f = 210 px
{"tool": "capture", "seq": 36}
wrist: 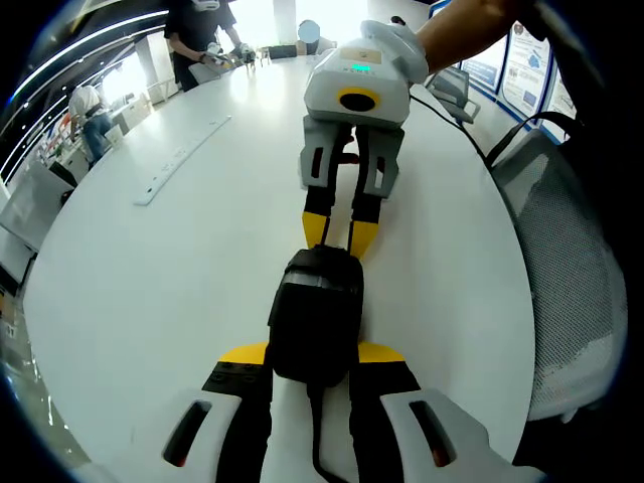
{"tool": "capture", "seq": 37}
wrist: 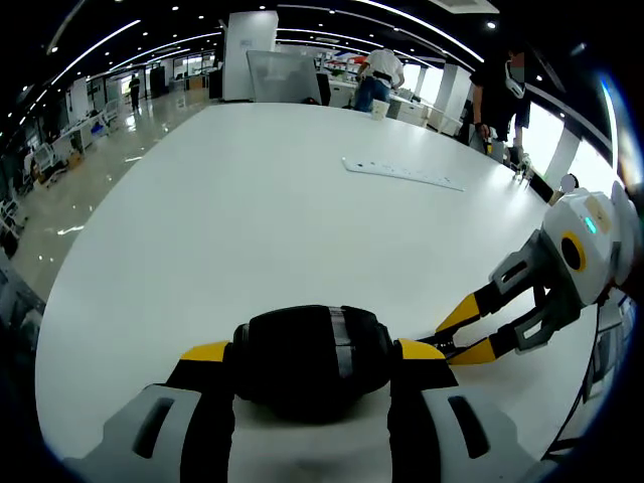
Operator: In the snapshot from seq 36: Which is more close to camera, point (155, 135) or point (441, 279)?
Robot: Point (441, 279).
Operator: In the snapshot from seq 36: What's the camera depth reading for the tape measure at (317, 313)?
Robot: 89 mm.
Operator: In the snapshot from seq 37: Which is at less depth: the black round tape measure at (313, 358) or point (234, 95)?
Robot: The black round tape measure at (313, 358).
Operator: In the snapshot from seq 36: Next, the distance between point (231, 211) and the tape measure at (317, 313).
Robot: 194 mm.
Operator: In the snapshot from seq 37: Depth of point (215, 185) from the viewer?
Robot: 276 mm.
